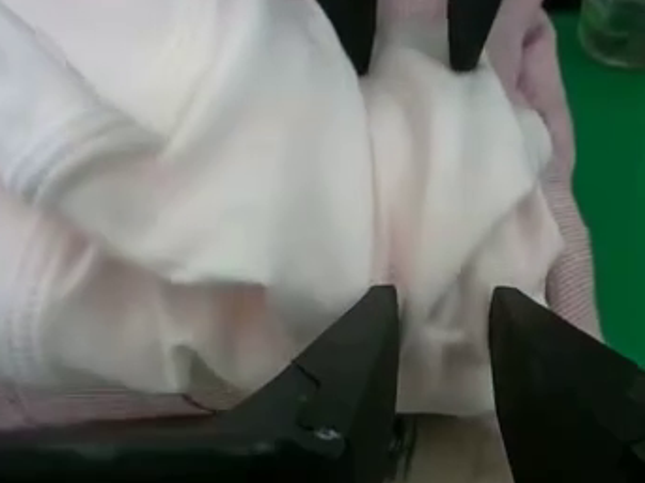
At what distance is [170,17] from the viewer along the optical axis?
5.16 inches

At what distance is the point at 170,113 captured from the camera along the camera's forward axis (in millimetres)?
126

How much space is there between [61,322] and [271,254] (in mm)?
43

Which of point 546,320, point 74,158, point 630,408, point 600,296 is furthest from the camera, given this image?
point 600,296

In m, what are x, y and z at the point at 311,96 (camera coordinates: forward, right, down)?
(0.134, -0.002, -0.032)

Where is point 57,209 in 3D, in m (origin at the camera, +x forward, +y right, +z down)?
(0.119, -0.050, -0.006)

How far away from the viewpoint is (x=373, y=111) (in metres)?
0.137

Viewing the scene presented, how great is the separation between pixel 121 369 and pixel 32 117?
0.168 ft

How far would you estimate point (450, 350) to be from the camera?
0.116 meters

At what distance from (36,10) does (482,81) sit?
9.9 cm

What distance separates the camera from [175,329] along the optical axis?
4.88 inches

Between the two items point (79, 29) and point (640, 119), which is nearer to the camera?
point (79, 29)

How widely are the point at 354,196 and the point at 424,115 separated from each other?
2.7 centimetres

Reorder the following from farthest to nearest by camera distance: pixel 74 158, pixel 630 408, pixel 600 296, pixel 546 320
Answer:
1. pixel 600 296
2. pixel 74 158
3. pixel 546 320
4. pixel 630 408

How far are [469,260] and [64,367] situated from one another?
0.082m

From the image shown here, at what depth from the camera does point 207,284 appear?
118 mm

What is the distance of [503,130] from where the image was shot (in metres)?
0.129

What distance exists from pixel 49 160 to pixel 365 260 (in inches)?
2.43

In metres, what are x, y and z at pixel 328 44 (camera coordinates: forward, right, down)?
(0.143, 0.001, -0.047)

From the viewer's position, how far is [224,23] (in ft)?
0.431

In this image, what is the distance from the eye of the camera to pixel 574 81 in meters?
0.350

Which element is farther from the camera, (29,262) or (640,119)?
(640,119)

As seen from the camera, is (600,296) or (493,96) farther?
(600,296)
